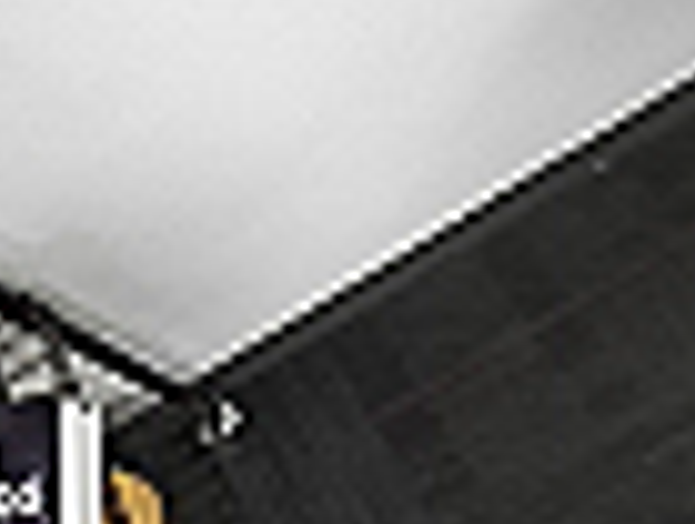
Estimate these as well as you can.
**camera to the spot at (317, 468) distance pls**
1.24 m.

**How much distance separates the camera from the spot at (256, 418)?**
1.28 m.

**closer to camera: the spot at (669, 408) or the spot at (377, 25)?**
The spot at (377, 25).

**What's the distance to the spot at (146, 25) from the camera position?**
0.68 m.

